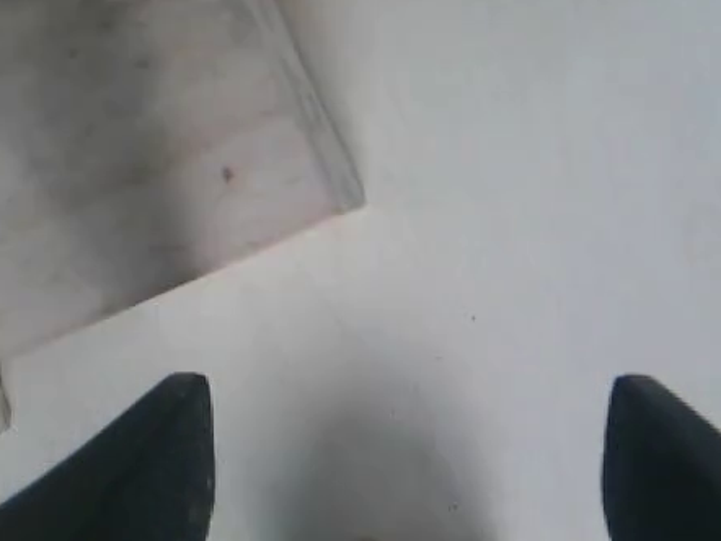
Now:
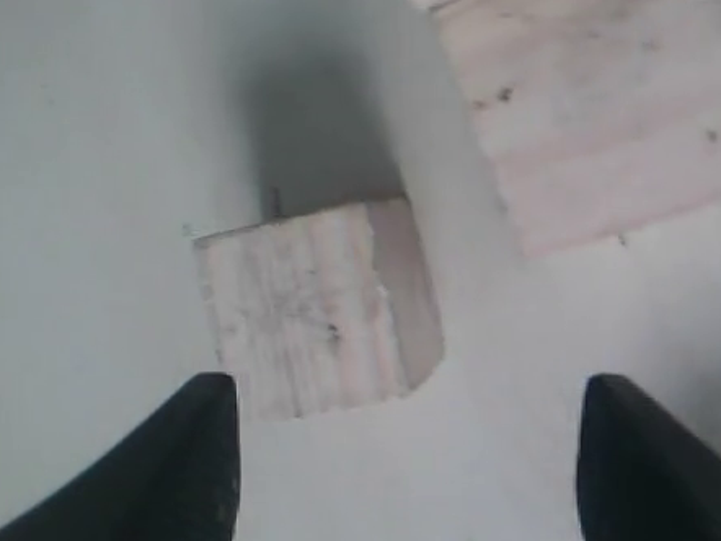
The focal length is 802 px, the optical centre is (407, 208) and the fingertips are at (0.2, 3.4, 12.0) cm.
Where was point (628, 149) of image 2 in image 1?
[126, 200]
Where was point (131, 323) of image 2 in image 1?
out of view
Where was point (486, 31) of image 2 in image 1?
out of view
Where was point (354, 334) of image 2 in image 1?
out of view
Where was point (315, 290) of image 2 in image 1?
out of view
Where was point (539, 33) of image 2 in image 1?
[0, 53]
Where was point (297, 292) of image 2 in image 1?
out of view
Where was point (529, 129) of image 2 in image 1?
out of view
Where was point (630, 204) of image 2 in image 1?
[133, 274]
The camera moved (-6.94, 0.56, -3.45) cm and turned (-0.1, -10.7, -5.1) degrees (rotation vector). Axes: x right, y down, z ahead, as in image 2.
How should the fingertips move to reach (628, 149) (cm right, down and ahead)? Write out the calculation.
Same point in image 1: (126, 200)
Lens distortion: small
Corrected for the turn = (126, 200) rotated by (0.1, 10.7, 5.1) degrees = (287, 182)
Disparity in x = 287 − 628 = -341 px
Pixels from centre = 287 − 407 = -120 px
Depth = (focal length × move right − pixels from centre × move ahead) ÷ disparity = (802 × (-6.94) − (-120) × (-3.45)) ÷ (-341) = (-5565.88 − 414) ÷ (-341) = -5979.88 ÷ (-341) = 17.5 cm
Right of the camera = (x − centre x) × depth ÷ focal length = (628 − 407) × 17.5 ÷ 802 = 4.8 cm
Down from the camera = (y − centre y) × depth ÷ focal length = (149 − 208) × 17.5 ÷ 802 = -1.3 cm
From the fingertips = (right, down, depth) − fingertips = (4.8, -1.3, 17.5) − (0.2, 3.4, 12.0) = (4.6, -4.7, 5.5) cm
If I closed now, would that point be between the fingertips? no
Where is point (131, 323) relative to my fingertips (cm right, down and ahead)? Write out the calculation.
Same point in image 1: out of view, so can't triangulate
Depth by eye ≈ 27.2 cm
Right of the camera = (x − centre x) × depth ÷ focal length = (131 − 407) × 27.2 ÷ 802 = -9.4 cm
Down from the camera = (y − centre y) × depth ÷ focal length = (323 − 208) × 27.2 ÷ 802 = 3.9 cm
From the fingertips = (right, down, depth) − fingertips = (-9.4, 3.9, 27.2) − (0.2, 3.4, 12.0) = (-9.6, 0.5, 15.2) cm
If I closed now, would that point be between the fingertips? no
